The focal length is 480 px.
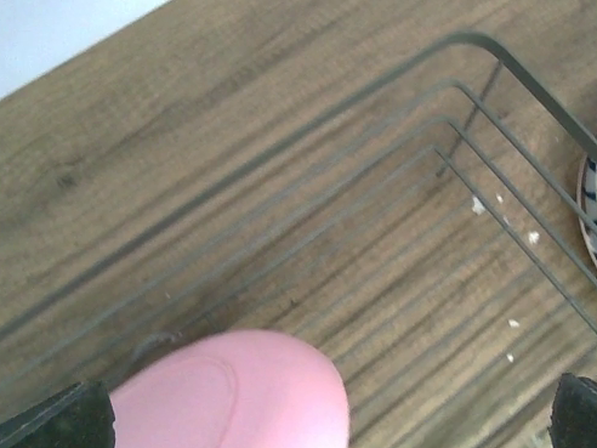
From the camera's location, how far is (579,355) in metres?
0.30

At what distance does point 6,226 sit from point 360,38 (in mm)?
303

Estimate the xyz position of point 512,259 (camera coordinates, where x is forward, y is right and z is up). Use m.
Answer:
(0.323, 0.150, -0.025)

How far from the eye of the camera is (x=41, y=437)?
0.07 meters

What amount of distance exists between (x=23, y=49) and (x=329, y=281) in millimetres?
283

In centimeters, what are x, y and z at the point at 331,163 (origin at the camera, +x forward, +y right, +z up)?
(35.3, 2.5, 4.5)

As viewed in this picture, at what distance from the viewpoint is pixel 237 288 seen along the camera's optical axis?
12.97 inches

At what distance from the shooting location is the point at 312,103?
368 millimetres

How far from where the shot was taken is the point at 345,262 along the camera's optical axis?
1.085ft

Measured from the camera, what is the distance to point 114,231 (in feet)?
1.15

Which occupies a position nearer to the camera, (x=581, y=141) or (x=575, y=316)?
(x=581, y=141)

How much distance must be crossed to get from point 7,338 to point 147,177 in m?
0.14

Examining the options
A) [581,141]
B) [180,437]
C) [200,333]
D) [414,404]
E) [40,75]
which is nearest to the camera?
[180,437]

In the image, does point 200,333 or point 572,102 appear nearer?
point 200,333

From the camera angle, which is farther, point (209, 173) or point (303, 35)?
point (303, 35)

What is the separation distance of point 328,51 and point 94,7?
0.18m

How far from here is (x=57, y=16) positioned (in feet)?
1.18

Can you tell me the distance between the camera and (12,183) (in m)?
0.36

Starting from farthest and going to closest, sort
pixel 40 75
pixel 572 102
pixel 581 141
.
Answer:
pixel 40 75
pixel 572 102
pixel 581 141

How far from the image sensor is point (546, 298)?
31.4 centimetres

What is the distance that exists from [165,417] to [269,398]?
0.06 m

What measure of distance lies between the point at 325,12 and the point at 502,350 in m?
0.29

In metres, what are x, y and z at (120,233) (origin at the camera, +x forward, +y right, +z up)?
(0.348, -0.127, -0.007)
